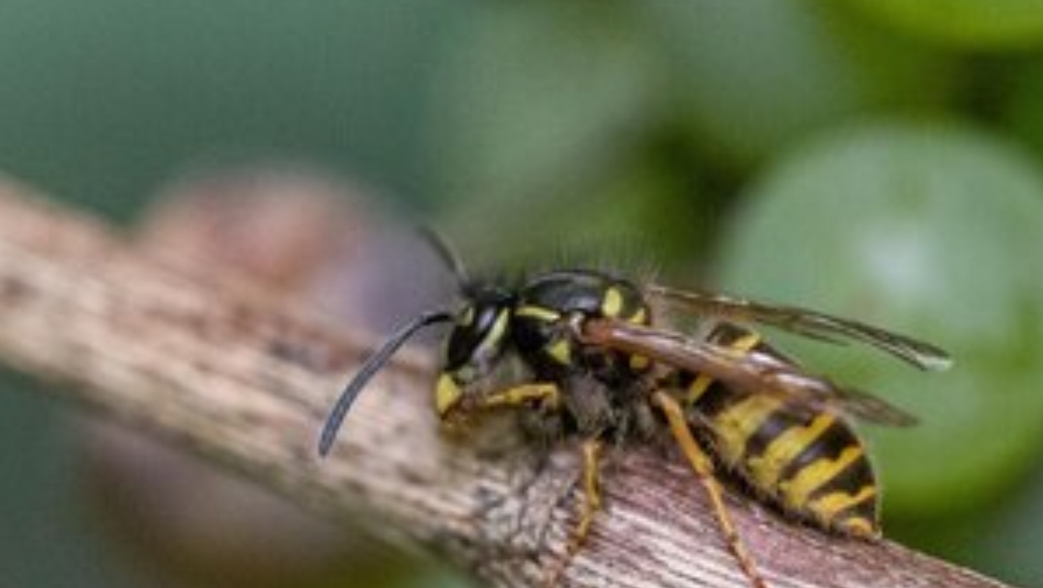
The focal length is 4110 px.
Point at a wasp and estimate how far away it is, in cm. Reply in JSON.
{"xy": [656, 393], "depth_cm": 11.3}
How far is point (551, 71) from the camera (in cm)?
15.2
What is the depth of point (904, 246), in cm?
12.2
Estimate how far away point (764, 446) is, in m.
0.109
